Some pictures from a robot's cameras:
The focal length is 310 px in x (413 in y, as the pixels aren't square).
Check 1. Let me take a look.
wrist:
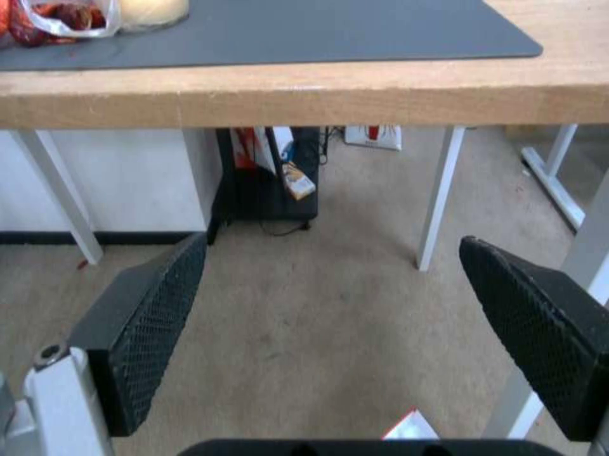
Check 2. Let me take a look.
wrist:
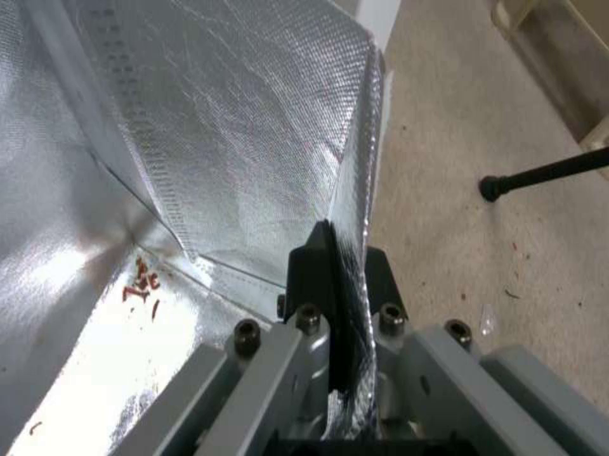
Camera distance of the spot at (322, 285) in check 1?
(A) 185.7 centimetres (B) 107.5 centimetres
(B)
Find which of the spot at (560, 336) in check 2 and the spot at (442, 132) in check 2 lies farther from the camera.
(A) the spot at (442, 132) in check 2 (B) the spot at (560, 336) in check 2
(A)
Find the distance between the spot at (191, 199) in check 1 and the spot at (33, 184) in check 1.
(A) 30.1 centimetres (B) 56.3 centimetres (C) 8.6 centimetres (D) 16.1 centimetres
(B)
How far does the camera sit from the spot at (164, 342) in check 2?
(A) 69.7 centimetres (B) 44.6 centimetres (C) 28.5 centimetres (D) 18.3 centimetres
(C)
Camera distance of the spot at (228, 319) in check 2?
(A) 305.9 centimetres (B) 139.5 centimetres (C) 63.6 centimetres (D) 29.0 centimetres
(D)
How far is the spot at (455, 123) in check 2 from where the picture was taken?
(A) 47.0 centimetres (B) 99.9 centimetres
(A)
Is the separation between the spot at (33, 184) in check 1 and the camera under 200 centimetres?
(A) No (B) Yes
(B)
